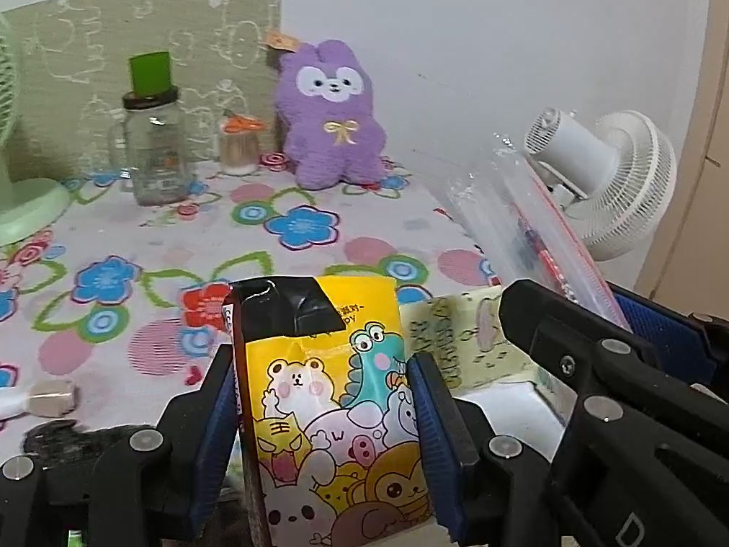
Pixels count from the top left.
(1) To get the yellow cartoon-print packet to the green lid, which way does it have to go in the frame: down or up?
Solution: Up.
(2) To get to the purple plush rabbit, must the green lid move right or left in the picture?
Solution: Right.
(3) Which way, right or left, should the small white tube be shifted to be centred horizontally in the image?
Solution: Right.
(4) To bring the yellow cartoon-print packet to the small white tube, should the robot move it toward the left or the right side of the image?
Solution: Left.
(5) Should the small orange-capped jar go down or up in the frame in order to reach the small white tube?
Solution: Down.
(6) Based on the photo, is the purple plush rabbit narrow enough to grip with fingers that open to 7 centimeters? Reply YES or NO.
Solution: NO.
(7) Is the yellow cartoon-print packet closer to the camera or farther from it than the small orange-capped jar?
Solution: Closer.
(8) Does the small orange-capped jar need to be pushed right or left to be horizontally centred in the photo?
Solution: Right.
